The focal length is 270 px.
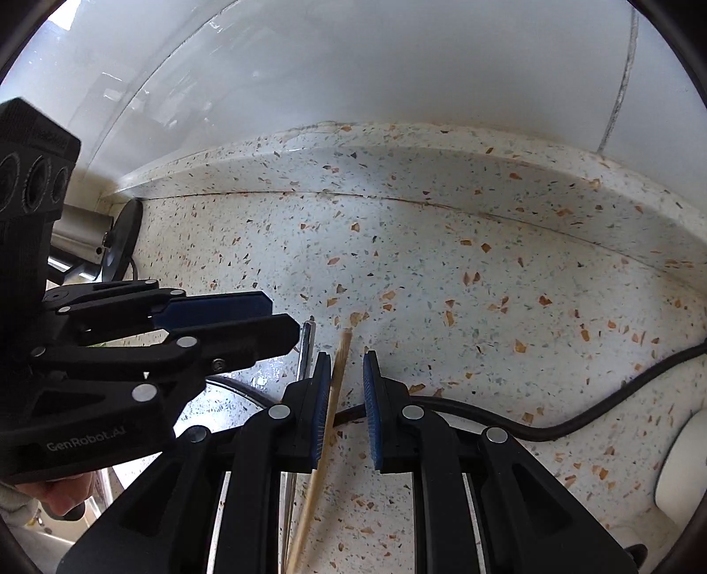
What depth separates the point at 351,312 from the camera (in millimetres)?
142

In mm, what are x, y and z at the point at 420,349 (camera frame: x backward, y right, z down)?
(-123, 34, 25)

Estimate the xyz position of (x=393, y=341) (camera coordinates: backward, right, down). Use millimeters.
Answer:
(-130, 22, 22)

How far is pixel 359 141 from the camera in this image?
0.347 ft

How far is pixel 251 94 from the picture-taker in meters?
0.10

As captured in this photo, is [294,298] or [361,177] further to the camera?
[294,298]

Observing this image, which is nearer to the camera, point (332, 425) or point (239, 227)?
point (332, 425)

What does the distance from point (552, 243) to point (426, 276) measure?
0.226ft

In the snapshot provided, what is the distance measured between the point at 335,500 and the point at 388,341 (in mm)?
96

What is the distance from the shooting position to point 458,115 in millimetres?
82

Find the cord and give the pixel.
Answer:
(553, 428)

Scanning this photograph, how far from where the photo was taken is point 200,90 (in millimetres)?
96

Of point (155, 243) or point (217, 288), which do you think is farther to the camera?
point (155, 243)

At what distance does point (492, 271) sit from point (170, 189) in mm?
317

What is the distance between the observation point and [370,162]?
0.12 meters

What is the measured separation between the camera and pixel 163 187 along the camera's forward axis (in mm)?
240

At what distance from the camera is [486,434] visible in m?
0.07

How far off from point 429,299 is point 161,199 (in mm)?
365
